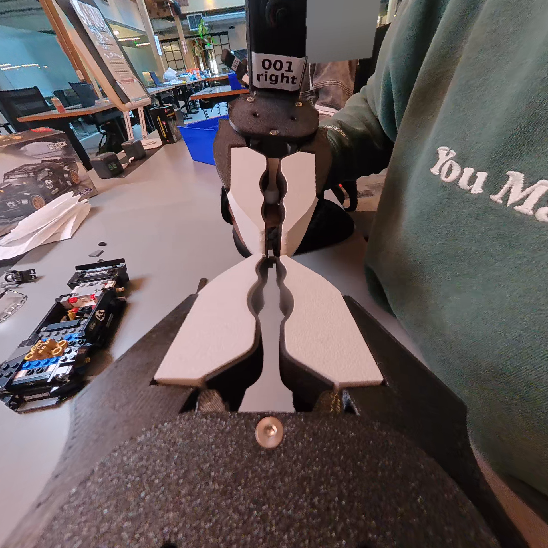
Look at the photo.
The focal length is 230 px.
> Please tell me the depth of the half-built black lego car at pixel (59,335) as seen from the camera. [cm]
I'd estimate 23.0 cm.
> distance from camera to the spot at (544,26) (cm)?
Maybe 10.4 cm.
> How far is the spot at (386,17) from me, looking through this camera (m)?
Close to 3.216 m.
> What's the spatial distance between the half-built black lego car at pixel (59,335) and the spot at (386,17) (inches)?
Roughly 198.7 in.
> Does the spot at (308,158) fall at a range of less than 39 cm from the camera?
yes
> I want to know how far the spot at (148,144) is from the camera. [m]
It's 1.048 m away.
